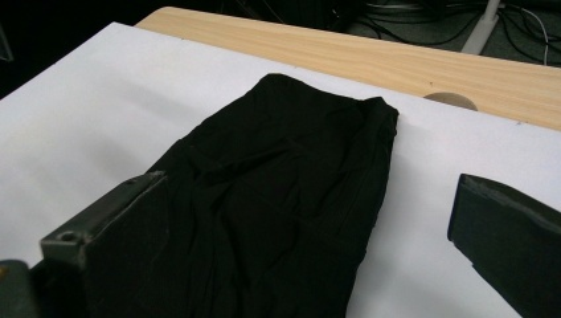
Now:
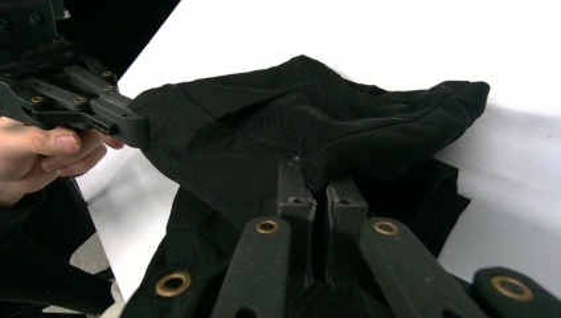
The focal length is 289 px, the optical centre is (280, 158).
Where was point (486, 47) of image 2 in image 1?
out of view
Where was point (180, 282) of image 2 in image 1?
on the gripper
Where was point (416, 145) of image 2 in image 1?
moved
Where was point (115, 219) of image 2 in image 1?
out of view
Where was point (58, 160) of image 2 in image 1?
out of view
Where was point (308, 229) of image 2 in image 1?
on the gripper
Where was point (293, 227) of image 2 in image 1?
on the gripper
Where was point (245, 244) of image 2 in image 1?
on the gripper
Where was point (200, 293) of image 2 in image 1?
on the gripper
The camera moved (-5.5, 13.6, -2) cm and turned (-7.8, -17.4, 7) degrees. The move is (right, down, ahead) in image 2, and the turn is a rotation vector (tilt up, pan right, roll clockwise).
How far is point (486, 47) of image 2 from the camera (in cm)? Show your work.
In image 1: out of view, so can't triangulate
Estimated depth ~ 17.5 cm
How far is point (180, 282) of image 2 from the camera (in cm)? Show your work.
In image 1: it moves with the camera, so can't triangulate
Estimated depth ~ 5.6 cm
